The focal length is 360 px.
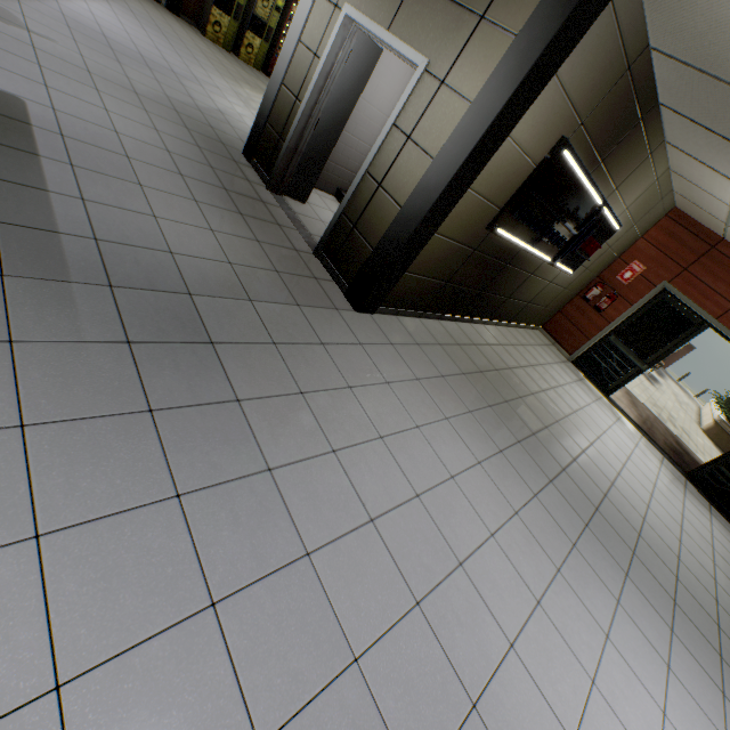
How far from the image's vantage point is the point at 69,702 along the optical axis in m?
1.14

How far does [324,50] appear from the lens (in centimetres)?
416

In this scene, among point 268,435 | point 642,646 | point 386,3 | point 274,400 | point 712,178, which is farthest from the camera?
point 712,178

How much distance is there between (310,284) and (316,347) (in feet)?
3.33

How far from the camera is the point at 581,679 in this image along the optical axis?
7.63ft

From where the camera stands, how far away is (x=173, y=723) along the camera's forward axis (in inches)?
48.6

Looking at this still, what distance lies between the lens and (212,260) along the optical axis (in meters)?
3.19

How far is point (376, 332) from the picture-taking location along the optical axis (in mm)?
3988

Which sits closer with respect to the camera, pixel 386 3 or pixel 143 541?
pixel 143 541

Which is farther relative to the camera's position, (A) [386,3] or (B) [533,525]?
(A) [386,3]

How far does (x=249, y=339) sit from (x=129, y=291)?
82cm

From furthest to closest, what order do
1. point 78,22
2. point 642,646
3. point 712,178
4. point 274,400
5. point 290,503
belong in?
point 78,22 → point 712,178 → point 642,646 → point 274,400 → point 290,503

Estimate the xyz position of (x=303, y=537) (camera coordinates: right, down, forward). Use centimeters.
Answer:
(-32, 92, 194)

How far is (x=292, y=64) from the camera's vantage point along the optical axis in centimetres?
464

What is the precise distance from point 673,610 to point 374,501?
3.44 meters

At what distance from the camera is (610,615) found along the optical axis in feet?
9.60

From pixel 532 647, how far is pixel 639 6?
4.71 metres

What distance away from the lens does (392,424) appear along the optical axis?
9.94 feet

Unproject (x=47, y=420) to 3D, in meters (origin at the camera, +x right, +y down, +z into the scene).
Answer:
(-1.43, 0.25, 1.64)

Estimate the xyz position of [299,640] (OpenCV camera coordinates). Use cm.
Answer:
(-29, 121, 161)

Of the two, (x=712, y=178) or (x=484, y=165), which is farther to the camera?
(x=712, y=178)

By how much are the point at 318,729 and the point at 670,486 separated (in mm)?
7067

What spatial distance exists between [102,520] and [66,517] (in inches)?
4.7
